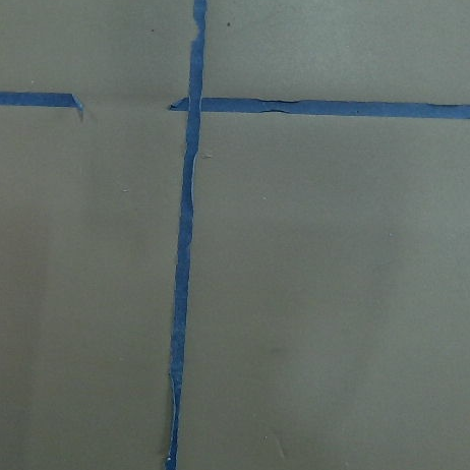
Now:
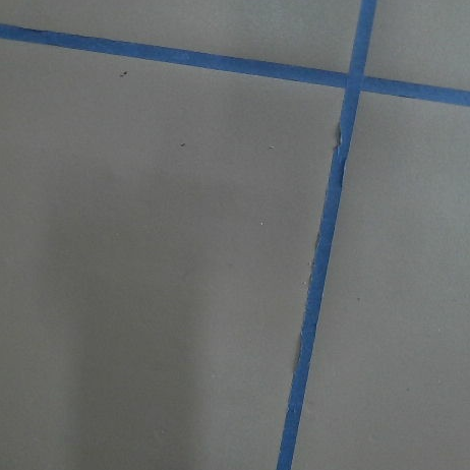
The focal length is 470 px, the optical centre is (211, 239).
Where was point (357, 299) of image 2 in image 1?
out of view
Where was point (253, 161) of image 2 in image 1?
out of view
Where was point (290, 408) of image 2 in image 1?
out of view
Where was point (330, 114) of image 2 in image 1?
out of view
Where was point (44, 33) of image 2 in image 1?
[455, 107]
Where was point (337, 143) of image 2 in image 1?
out of view
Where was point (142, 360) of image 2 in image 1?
out of view
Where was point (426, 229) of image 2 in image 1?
out of view
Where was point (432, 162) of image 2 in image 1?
out of view
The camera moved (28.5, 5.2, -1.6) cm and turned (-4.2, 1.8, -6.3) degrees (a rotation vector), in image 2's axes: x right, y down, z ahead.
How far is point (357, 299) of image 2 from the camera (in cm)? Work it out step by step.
In image 1: out of view, so can't triangulate
Depth ~ 32.7 cm
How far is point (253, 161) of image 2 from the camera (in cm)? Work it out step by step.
In image 1: out of view, so can't triangulate
Depth ~ 32.7 cm
